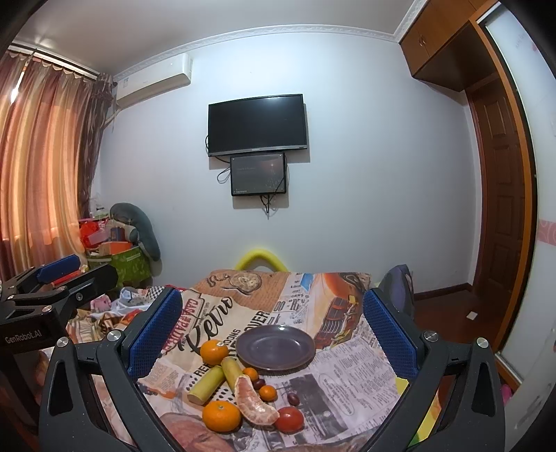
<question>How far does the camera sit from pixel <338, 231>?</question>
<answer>1.53m</answer>
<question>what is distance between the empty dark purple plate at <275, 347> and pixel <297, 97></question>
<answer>1.54m</answer>
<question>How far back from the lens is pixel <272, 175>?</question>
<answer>1.45m</answer>
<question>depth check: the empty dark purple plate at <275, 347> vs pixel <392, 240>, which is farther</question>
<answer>pixel <392, 240></answer>
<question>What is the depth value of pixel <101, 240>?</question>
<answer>1.32m</answer>
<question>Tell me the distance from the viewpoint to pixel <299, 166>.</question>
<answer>1.49m</answer>
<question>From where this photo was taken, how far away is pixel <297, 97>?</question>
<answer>1.35m</answer>
